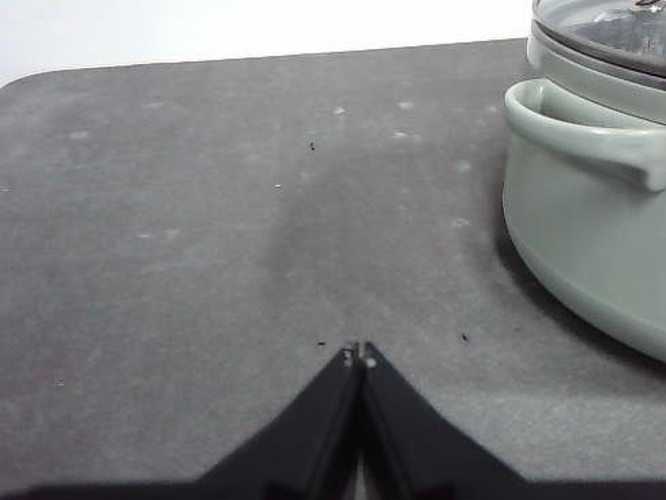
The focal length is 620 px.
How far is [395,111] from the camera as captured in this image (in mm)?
573

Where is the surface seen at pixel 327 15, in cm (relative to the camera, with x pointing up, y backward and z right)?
(28.0, -73.4, -0.6)

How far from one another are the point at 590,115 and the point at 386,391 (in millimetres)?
182

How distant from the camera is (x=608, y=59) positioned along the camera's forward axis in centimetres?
23.4

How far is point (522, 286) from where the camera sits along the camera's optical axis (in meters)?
0.339

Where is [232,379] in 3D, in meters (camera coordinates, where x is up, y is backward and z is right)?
(-0.061, -0.297, -0.048)

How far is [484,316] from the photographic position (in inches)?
12.63

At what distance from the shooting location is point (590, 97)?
243 mm

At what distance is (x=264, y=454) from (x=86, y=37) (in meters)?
0.755

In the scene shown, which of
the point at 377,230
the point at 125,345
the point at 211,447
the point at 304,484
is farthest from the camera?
the point at 377,230

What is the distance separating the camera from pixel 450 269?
1.176 ft

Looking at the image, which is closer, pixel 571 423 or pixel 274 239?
pixel 571 423

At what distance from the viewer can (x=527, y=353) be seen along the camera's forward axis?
0.967ft

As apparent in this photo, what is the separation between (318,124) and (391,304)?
26.9 centimetres

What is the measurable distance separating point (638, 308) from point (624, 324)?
0.041 ft

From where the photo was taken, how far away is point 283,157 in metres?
0.503

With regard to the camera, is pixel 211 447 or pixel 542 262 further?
pixel 542 262

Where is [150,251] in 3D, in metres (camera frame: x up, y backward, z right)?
(-0.001, -0.397, -0.115)

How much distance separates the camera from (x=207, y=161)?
507 mm

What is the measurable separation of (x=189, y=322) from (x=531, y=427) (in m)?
0.180

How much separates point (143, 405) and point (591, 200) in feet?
0.711

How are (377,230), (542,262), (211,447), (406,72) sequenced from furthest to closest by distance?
(406,72)
(377,230)
(542,262)
(211,447)

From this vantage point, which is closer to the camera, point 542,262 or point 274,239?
point 542,262
